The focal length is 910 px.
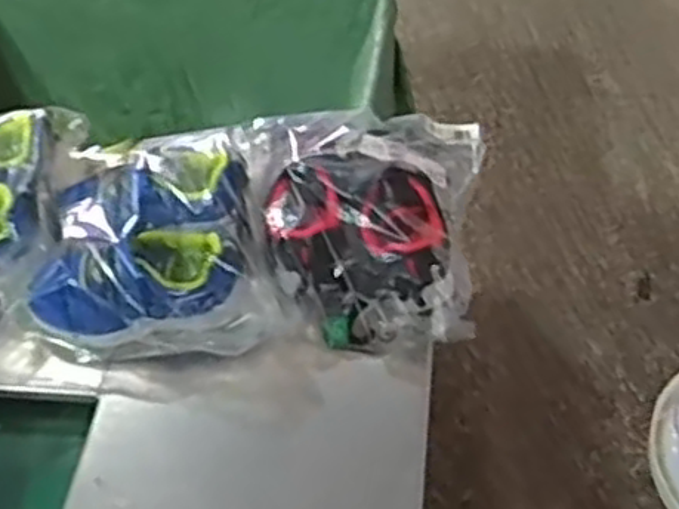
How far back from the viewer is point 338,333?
715 mm

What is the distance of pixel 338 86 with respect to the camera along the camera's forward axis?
4.274 ft

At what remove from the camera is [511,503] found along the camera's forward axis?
4.558 feet

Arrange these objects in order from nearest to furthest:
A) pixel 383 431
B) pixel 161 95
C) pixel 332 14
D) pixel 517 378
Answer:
1. pixel 383 431
2. pixel 332 14
3. pixel 161 95
4. pixel 517 378

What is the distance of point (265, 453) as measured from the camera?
0.67 metres

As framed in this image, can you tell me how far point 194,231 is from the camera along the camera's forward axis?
27.81 inches

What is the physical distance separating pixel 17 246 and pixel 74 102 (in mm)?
754

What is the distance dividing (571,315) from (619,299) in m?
0.10

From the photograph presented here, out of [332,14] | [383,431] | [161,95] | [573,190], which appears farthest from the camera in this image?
[573,190]

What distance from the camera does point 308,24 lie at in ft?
4.14

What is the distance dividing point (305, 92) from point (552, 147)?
74.6 cm

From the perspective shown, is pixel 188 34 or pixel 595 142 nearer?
pixel 188 34

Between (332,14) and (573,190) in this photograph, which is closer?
(332,14)

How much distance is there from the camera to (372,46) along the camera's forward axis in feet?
3.52

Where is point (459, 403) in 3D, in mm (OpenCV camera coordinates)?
(198, 243, 1492)

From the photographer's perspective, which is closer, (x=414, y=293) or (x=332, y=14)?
(x=414, y=293)

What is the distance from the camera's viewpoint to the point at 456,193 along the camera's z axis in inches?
28.86

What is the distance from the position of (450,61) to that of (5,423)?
1497 millimetres

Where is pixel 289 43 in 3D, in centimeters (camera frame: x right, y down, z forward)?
(-7.0, -29.9, 128.4)

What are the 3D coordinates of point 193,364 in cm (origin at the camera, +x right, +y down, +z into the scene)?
(-11.2, 8.5, 72.9)

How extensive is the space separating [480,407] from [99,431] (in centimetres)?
90.7

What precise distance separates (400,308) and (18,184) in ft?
1.04

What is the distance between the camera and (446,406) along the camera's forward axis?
4.861 feet
